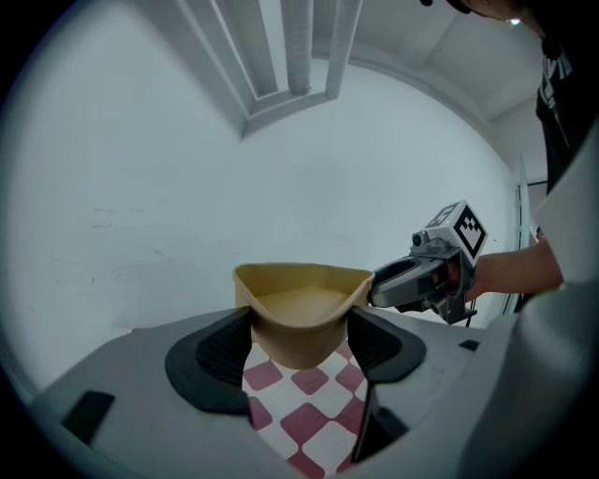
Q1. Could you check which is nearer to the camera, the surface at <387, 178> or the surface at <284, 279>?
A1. The surface at <284, 279>

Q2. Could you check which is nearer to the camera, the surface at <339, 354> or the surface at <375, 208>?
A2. The surface at <339, 354>

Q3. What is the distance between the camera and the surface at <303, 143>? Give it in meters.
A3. 0.706 metres

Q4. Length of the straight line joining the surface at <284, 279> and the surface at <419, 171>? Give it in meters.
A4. 1.021 metres

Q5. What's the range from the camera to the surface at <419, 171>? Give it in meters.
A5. 0.667 metres

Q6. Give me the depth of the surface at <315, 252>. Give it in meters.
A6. 0.739 metres

